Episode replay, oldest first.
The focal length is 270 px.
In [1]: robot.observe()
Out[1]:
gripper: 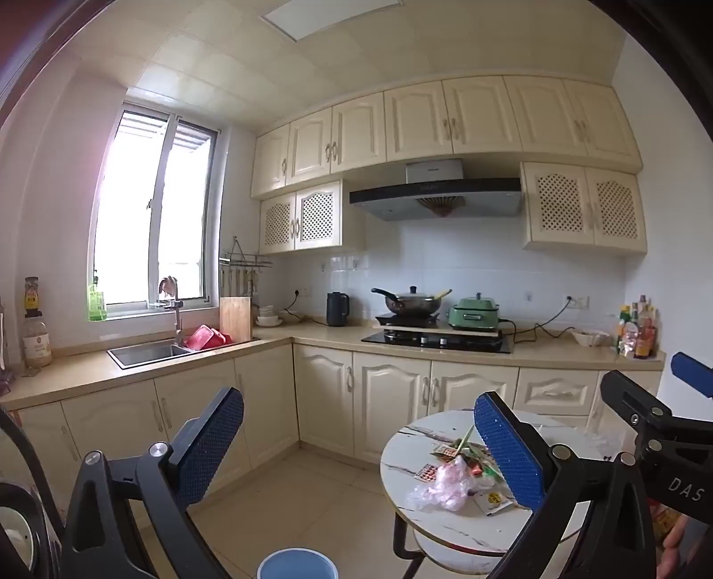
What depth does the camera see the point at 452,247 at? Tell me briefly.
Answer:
1.7 m, roughly.
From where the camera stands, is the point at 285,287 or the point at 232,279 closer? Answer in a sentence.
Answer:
It's the point at 232,279.
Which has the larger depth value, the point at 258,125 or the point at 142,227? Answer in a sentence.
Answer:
I'd go with the point at 258,125.
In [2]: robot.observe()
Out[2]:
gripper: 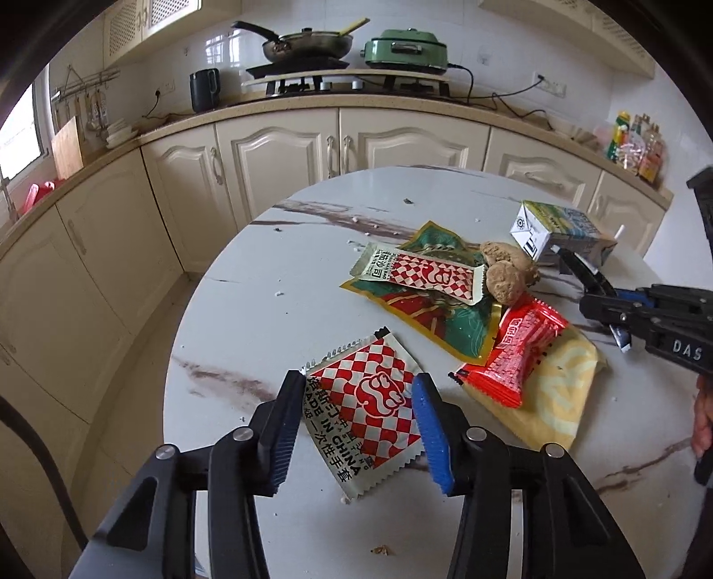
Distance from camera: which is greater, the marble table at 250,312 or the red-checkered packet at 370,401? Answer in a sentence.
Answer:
I'd go with the marble table.
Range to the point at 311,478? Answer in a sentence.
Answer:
It's about 0.1 m away.
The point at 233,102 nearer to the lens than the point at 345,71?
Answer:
No
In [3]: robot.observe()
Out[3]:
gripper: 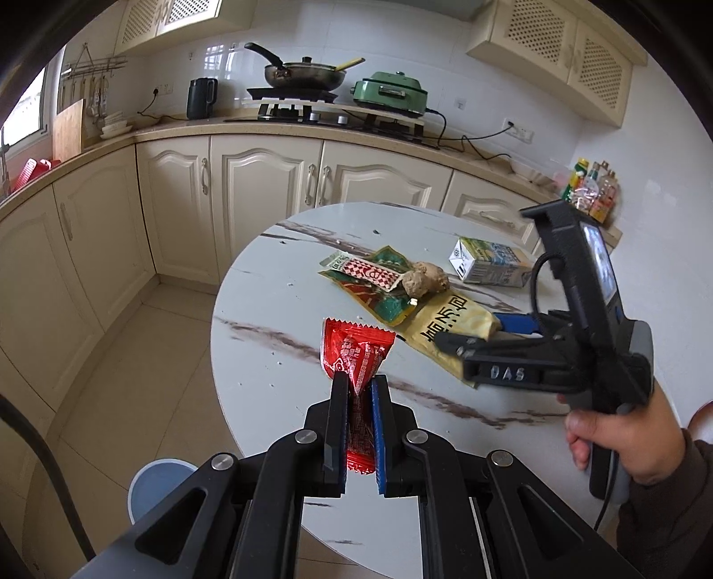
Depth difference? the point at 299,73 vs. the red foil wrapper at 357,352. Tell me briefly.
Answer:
0.6 m farther.
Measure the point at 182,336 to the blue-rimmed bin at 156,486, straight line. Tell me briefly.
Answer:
About 0.7 m, straight-line.
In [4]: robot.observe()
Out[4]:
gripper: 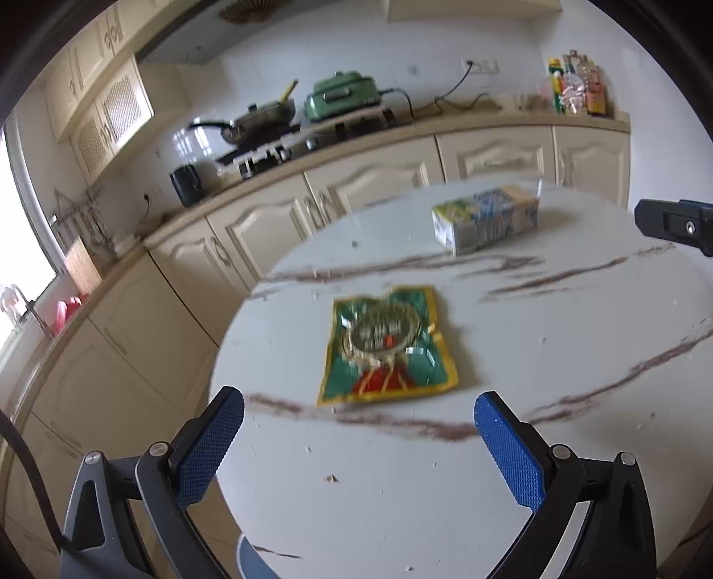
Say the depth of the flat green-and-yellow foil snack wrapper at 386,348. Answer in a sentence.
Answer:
The flat green-and-yellow foil snack wrapper at 386,348 sits about 0.2 m away.
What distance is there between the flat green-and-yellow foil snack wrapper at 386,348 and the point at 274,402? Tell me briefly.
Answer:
Somewhere around 0.1 m.
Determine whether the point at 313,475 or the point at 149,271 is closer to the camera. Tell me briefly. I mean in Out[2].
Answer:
The point at 313,475, by the look of it.
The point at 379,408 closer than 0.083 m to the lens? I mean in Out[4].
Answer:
No
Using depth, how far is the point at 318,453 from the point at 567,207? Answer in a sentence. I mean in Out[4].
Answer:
I get 0.4 m.
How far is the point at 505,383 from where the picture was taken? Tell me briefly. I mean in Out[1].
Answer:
Estimated at 1.1 m.
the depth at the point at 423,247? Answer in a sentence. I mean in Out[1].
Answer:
It's roughly 1.8 m from the lens.
